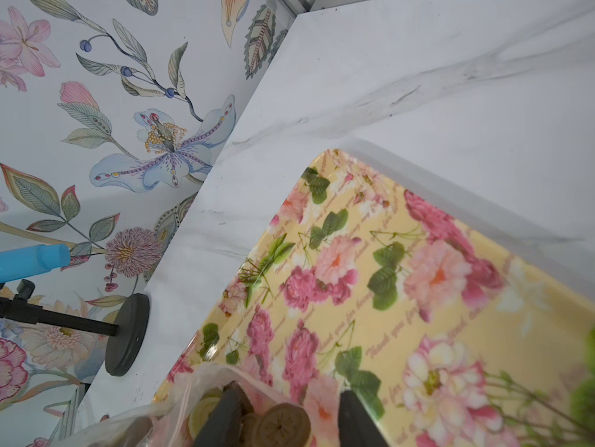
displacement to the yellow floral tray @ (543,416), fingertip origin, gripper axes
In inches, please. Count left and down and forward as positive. [-3.4, 0.3, 0.1]
